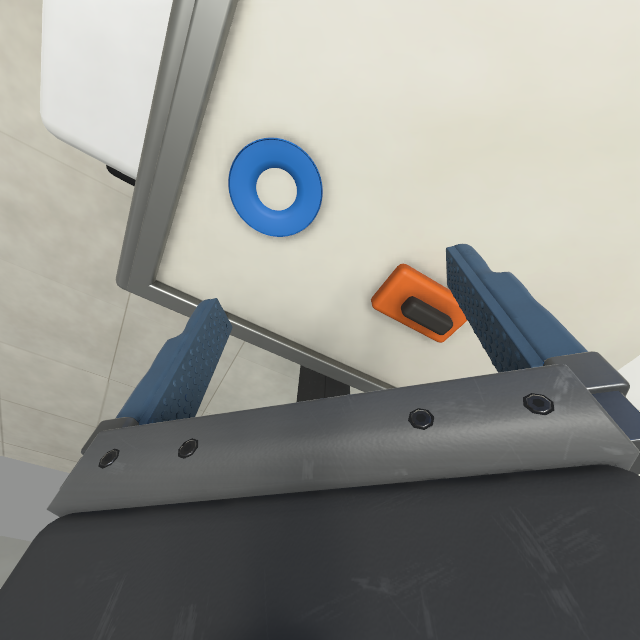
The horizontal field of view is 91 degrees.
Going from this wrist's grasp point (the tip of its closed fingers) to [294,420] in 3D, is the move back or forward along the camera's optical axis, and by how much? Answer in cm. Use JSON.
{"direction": "back", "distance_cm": 8.6}

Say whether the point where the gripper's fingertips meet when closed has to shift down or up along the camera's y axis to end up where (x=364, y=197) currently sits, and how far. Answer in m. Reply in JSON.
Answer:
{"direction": "up", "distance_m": 0.082}

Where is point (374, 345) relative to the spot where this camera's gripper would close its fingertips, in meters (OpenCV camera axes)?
(0.054, 0.042, 0.182)

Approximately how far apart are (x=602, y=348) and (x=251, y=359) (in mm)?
1318

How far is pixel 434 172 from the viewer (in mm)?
232

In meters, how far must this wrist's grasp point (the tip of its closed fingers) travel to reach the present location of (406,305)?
0.141

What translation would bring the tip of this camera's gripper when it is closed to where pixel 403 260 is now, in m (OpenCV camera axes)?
(0.069, -0.038, 0.121)

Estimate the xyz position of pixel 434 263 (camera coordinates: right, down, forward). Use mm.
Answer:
(101, -50, 276)

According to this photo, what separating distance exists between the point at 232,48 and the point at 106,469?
236mm

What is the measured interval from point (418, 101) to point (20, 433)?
2.691 meters

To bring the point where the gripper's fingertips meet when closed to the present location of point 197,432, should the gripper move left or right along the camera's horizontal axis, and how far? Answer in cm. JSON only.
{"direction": "left", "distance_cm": 3.3}

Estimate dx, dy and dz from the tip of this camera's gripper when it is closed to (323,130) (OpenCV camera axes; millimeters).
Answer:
(-2, -118, 64)

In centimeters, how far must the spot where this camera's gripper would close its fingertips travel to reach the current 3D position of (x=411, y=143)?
14.3

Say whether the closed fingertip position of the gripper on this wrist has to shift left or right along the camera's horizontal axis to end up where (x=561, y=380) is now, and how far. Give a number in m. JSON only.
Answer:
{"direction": "right", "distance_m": 0.041}

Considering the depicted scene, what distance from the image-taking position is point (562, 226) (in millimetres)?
253

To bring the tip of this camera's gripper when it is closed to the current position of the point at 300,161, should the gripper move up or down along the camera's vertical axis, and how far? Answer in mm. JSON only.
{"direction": "up", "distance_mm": 100}

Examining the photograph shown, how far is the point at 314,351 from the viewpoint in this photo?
0.345 m

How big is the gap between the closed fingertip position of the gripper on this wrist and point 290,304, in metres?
0.157

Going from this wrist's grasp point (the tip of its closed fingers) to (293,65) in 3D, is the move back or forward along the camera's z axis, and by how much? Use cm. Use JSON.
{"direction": "forward", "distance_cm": 4.3}

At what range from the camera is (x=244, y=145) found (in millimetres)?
225
